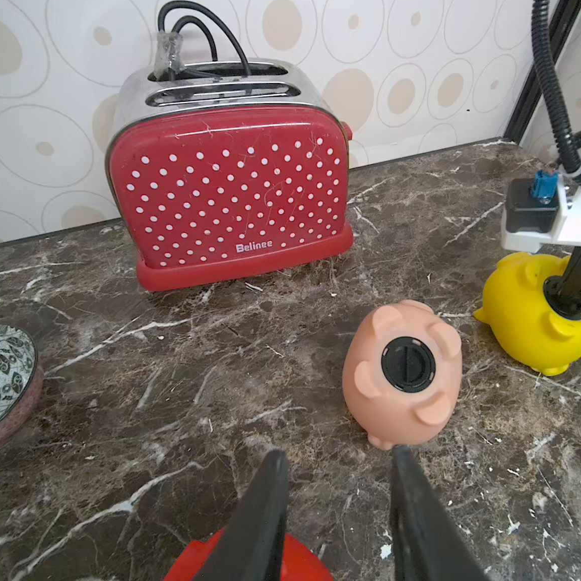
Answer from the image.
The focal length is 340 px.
Operator: Need the left-right offset of the peach-pink piggy bank wrt the fingertips.
A: right: 5.2 cm
B: left: 5.2 cm
Robot: A
Operator: How far does the yellow pig sit from the gripper fingertips?
A: 30.8 cm
B: 15.6 cm
Robot: A
Operator: What distance along the pointing axis separates the jaws from the peach-pink piggy bank?
A: 32.3 cm
B: 14.5 cm
C: 21.7 cm
Robot: B
